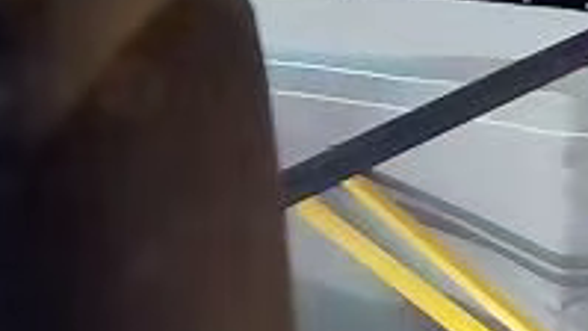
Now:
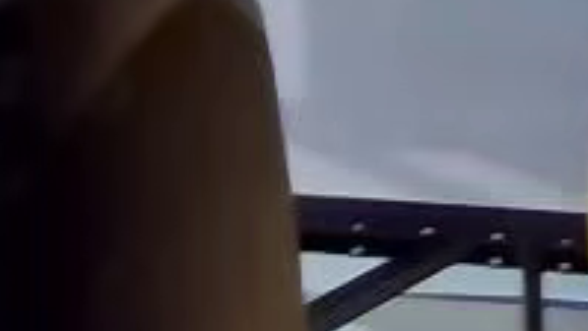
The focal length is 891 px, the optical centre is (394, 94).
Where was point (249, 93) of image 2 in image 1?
on the gripper
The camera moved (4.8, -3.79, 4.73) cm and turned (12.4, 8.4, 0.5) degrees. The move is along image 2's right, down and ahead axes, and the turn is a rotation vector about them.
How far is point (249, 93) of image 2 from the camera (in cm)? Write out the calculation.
Same point in image 1: it moves with the camera, so can't triangulate
Estimated depth ≈ 6.5 cm
